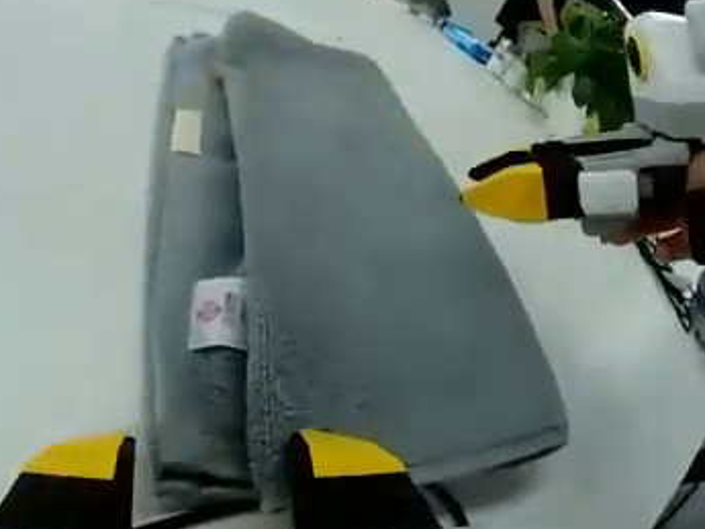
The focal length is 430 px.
From where this photo was taken, how far away is the spot at x=129, y=370, in cm? Leave out the unit.
=> 13.4
The spot at x=450, y=286 or the spot at x=172, y=460: which one is nearer the camera?
=> spot at x=172, y=460
How far away from the viewer does the spot at x=511, y=366 sit, in cm? Leave out the unit.
=> 19.2
delta depth the spot at x=358, y=231 vs the spot at x=211, y=507, in cm? Leave out the unit.
=> 9.4
Camera-to-spot at x=158, y=197 range, in cm? Leave out the unit.
=> 19.1
